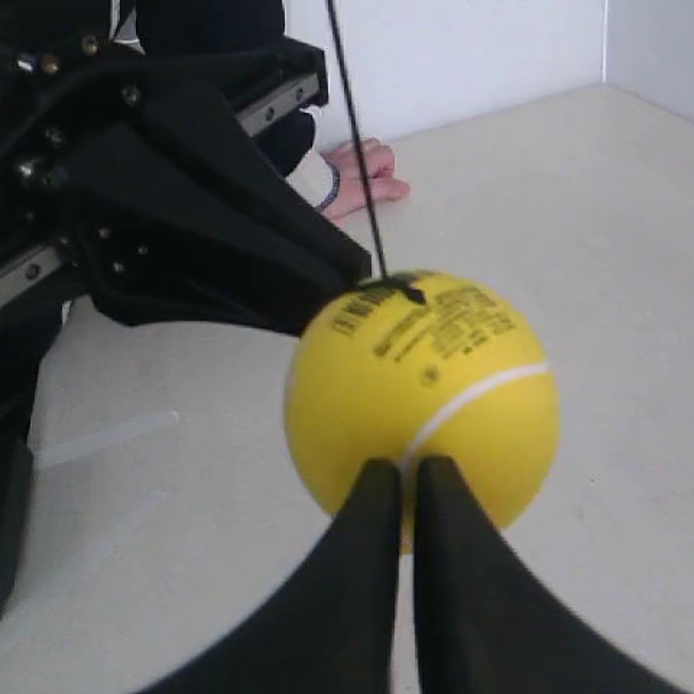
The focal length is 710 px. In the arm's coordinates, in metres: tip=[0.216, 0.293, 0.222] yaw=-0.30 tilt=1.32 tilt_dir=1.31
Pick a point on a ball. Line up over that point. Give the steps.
Ball: pixel (422, 398)
Spot straight below the gripper: (409, 504)
Error right in the image ≈ 0.005 m
Error up in the image ≈ 0.008 m
Image right, in the arm's axes = (cos(yaw), sin(yaw)) = (cos(-0.30), sin(-0.30)) = (0.955, -0.296)
Image up, in the arm's axes = (-sin(yaw), cos(yaw)) = (0.296, 0.955)
Move = error right · image right + error up · image up = 0.005 · (0.955, -0.296) + 0.008 · (0.296, 0.955) = (0.007, 0.006) m
New position = tip + move = (0.216, 0.293) + (0.007, 0.006) = (0.223, 0.299) m
Distance to move = √(0.007² + 0.006²) = 0.009 m
Lined up before the move (within 0.02 m)? 0.009 < 0.02, so yes
